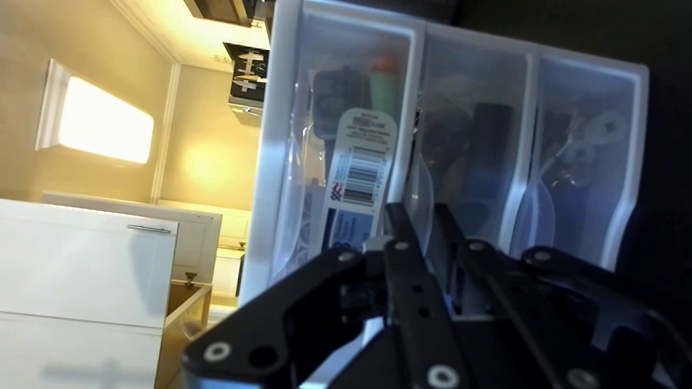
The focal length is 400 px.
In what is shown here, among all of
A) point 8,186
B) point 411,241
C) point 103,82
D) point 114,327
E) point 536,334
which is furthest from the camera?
point 103,82

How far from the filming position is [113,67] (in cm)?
296.0

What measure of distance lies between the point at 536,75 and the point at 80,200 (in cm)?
270.5

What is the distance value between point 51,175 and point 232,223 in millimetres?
1534

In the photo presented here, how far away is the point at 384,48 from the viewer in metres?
0.167

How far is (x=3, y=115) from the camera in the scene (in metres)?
2.019

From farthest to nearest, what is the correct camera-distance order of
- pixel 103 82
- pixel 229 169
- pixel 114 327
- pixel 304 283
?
pixel 229 169 → pixel 103 82 → pixel 114 327 → pixel 304 283

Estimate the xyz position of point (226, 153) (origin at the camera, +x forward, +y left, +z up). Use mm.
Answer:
(3833, 1177, 403)

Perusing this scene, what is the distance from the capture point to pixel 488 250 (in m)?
0.126

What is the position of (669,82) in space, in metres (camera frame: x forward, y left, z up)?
(0.162, -0.131, 0.046)

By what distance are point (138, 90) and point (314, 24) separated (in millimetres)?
3731

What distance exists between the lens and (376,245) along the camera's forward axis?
138 mm

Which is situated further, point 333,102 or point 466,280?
point 333,102

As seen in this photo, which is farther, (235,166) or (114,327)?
(235,166)

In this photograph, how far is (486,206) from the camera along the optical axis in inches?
7.09

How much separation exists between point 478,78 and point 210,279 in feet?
8.205

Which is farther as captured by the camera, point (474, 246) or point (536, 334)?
point (474, 246)

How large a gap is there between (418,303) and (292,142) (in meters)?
0.097

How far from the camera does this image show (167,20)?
3.099 meters

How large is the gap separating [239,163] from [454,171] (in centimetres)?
383.7

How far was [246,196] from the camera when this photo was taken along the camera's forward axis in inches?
151.09

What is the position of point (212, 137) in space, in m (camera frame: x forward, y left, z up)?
(3.823, 1.309, 0.558)

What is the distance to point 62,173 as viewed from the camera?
2489 mm
